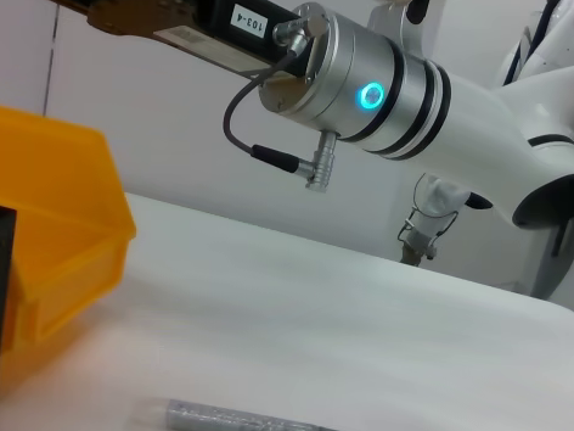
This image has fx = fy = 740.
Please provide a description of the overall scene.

A robotic arm with a white body, a silver cylindrical section and a glowing blue ring light extends over a white surface. An orange-yellow bin stands at the left, and a grey, elongated object lies near the bottom edge. A pale wall fills much of the background.

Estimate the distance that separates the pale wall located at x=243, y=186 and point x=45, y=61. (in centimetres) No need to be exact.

25

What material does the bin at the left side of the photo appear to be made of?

The bin appears to be made of plastic.

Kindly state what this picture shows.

The picture shows part of a robotic arm with an attached cable above a white work surface, with an orange-yellow bin to the left and a grey, elongated object in the foreground.

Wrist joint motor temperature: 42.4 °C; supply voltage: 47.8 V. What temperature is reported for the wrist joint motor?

The reported wrist joint motor temperature is 42.4 °C.

